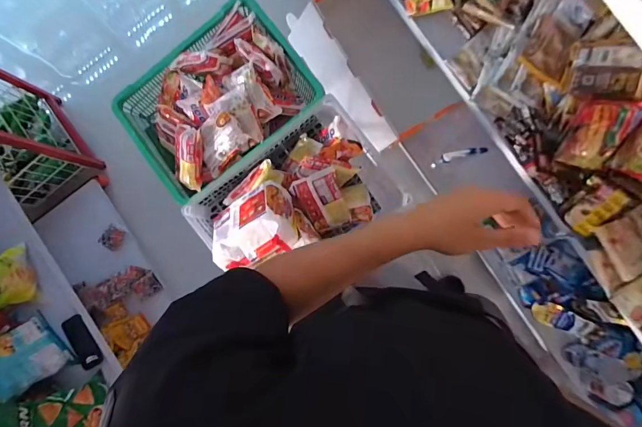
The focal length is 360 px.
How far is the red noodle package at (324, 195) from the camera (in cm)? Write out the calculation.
Opposite edges: (311, 174), (332, 229)
Physical size ≈ 14.3 cm
Apparent size = √((332 − 311)² + (229 − 174)²) = 59 px
Depth = focal length × physical size / apparent size = 360 × 14.3 / 59 = 87.3 cm
